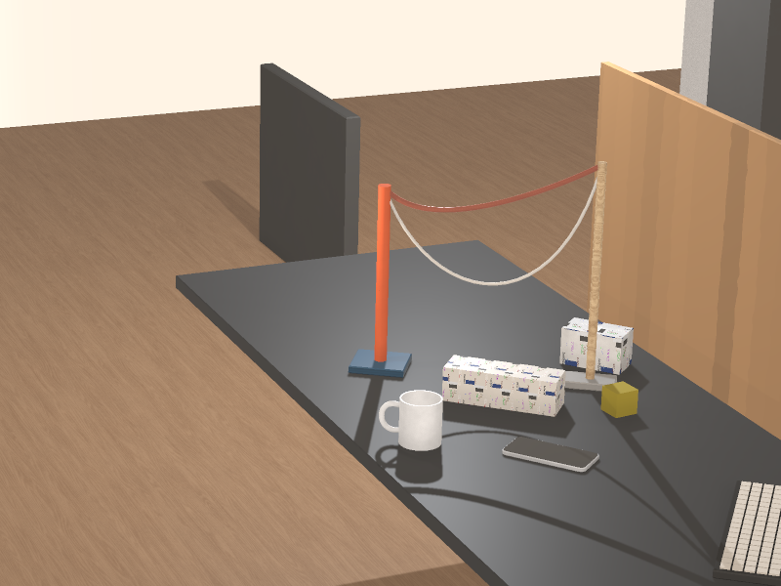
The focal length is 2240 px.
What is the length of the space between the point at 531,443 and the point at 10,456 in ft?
6.291

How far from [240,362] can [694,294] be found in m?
1.672

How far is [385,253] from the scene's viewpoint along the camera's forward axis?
4218 millimetres

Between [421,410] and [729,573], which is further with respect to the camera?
[421,410]

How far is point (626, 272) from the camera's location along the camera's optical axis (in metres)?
5.071

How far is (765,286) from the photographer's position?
4551 mm

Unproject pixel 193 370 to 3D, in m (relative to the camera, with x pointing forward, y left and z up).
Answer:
(6.027, 0.529, -0.209)

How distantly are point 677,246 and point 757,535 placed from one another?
1347 mm

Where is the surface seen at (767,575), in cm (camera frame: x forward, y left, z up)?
(347.0, -58.4, -43.8)

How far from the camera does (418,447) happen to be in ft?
12.885

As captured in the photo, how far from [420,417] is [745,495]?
0.578 m

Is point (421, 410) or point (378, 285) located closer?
point (421, 410)

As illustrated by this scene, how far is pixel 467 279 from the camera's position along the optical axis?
13.828 ft

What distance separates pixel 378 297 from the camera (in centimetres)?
424.9

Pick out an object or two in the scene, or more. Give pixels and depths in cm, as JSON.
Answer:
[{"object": "phone", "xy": [551, 454], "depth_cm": 390.7}, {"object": "box", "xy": [504, 385], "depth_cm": 410.2}]

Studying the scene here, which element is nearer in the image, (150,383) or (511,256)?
(150,383)

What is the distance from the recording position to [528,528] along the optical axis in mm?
3640

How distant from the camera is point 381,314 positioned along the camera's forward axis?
425.9 centimetres
